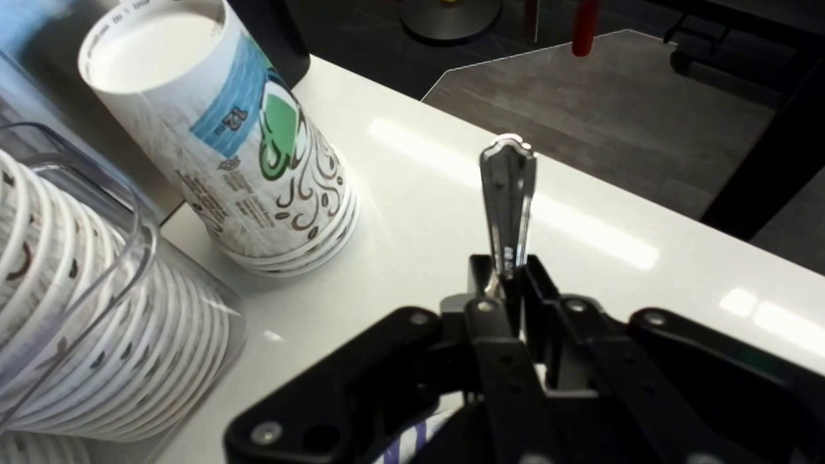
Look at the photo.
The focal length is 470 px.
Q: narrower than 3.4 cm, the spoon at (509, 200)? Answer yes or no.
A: yes
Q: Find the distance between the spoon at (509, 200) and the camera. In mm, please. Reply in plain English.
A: The spoon at (509, 200) has a depth from the camera of 163 mm.
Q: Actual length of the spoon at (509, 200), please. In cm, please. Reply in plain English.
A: Based on the photo, the length of the spoon at (509, 200) is estimated at 5.1 cm.
